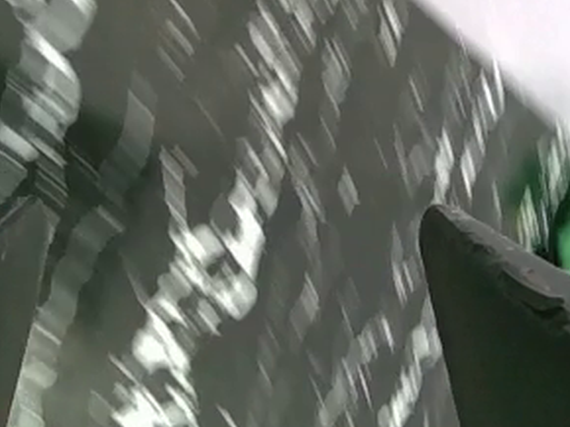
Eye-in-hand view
> Note to self: check how much farther point (x=103, y=111) is from the camera than point (x=451, y=278). Answer in a sentence.
Point (x=103, y=111) sits deeper in the scene than point (x=451, y=278), by 18.8 cm.
> distance from camera to point (x=44, y=89)? Tell me briefly.
From the lens, point (x=44, y=89) is about 30.0 cm away.
> Can you tell how far point (x=531, y=97) is from the camera? Answer in a sentence.
From the viewpoint of this photo, point (x=531, y=97) is 60.8 cm away.
> How far does the camera sit from point (x=309, y=8)? Tell me briefly.
The picture puts point (x=309, y=8) at a depth of 40.6 cm.
> Let me know whether point (x=470, y=205) is farther from the camera than 100 cm. Reply YES or NO.
NO.
> What's the z-distance of point (x=458, y=97) from the camera? Tell me briefly.
The depth of point (x=458, y=97) is 52.9 cm.
> How far apart are point (x=103, y=111) and point (x=44, y=89) in real space, point to point? Tell me briefly.
From point (x=103, y=111) to point (x=44, y=89) it is 3.0 cm.
